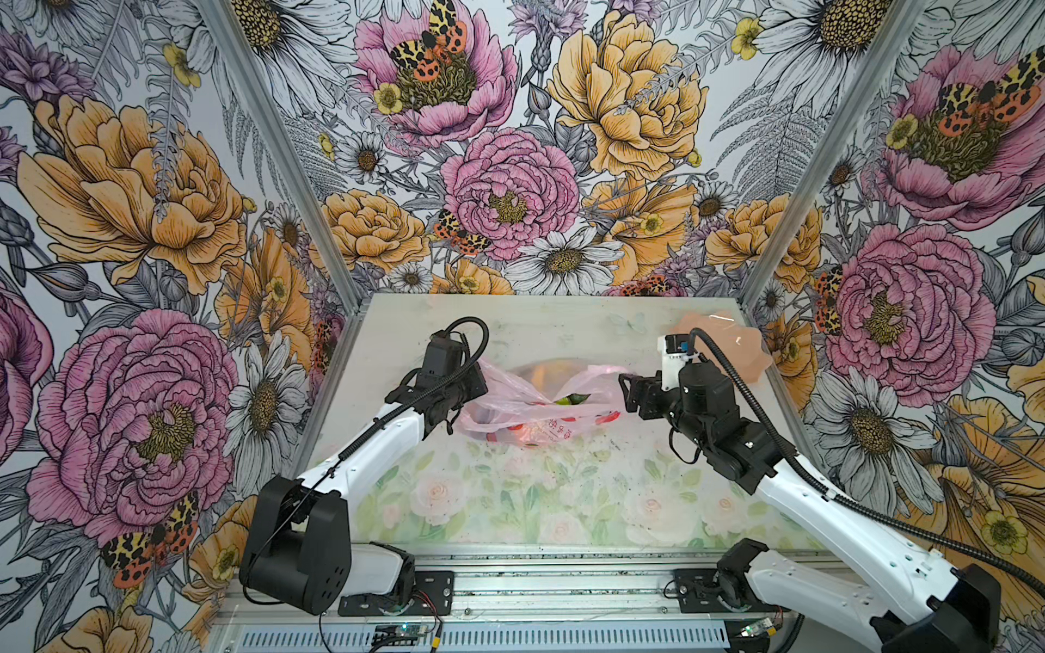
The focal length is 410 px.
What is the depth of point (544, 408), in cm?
84.6
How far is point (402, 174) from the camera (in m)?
0.973
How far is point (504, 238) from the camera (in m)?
1.114
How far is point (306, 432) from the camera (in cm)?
101.9
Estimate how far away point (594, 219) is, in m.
1.068
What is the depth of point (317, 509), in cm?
42.2
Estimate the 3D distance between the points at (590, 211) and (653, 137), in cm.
22.1
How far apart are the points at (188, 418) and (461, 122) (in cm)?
75.2
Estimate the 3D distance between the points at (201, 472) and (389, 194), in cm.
69.0
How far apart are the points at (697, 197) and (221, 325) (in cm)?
105.9
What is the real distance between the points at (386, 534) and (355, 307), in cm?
70.1
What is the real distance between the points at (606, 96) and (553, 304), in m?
0.563
